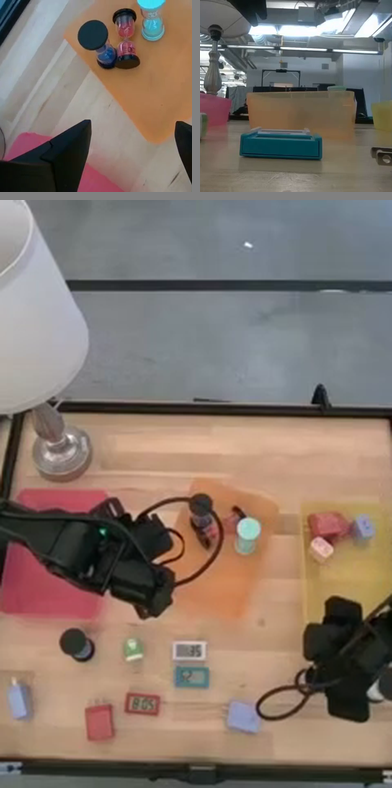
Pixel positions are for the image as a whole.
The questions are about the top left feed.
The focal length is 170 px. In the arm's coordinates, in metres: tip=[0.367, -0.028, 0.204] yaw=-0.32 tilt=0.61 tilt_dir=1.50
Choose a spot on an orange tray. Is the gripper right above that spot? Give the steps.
Orange tray: pixel (178, 69)
Spot straight below the gripper: (142, 135)
Offset right in the picture ~ 0.070 m
Offset up in the picture ~ 0.118 m
Picture right, in the arm's axes = (cos(yaw), sin(yaw)) = (cos(-0.32), sin(-0.32)) = (0.949, -0.315)
Picture up, in the arm's axes = (-sin(yaw), cos(yaw)) = (0.315, 0.949)
Move = offset right * picture right + offset up * picture up = 0.070 * (0.949, -0.315) + 0.118 * (0.315, 0.949) = (0.104, 0.090) m
Goal = tip + move = (0.367, -0.028) + (0.104, 0.090) = (0.471, 0.062) m
Distance to move = sqrt(0.104**2 + 0.090**2) = 0.138 m
Lined up (within 0.02 m)? 0.138 >= 0.02, so no
